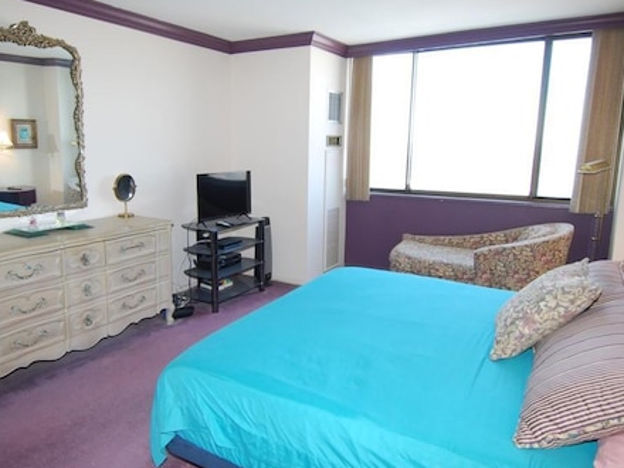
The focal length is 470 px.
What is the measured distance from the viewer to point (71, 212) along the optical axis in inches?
141

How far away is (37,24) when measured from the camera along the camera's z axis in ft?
10.5

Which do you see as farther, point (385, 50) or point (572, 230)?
point (385, 50)

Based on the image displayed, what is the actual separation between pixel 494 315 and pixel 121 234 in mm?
2523

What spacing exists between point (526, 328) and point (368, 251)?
3.64m

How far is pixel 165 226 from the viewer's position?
3.73 metres

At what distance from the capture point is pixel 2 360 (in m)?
2.67

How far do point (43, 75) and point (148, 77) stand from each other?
1.02m

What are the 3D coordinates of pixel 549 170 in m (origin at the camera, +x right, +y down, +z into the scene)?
(2.31, -0.62, 4.79)

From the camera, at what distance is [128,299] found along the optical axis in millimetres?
3481

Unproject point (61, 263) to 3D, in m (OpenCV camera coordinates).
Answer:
(-1.65, 0.19, 2.94)

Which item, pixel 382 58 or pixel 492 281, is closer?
pixel 492 281

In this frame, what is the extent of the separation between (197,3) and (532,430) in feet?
11.7

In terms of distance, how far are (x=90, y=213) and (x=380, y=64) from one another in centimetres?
354

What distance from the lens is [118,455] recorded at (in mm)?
2296

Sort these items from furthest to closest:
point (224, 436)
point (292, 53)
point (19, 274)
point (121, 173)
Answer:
point (292, 53), point (121, 173), point (19, 274), point (224, 436)

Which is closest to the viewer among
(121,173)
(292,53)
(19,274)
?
(19,274)

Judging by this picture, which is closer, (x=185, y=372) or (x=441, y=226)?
(x=185, y=372)

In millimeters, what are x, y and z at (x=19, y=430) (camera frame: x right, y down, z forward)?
(-1591, 1067, 2426)

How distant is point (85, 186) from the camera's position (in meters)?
3.66

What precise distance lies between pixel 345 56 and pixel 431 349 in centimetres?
406

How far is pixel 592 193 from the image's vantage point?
14.6ft

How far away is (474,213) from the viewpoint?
503 centimetres
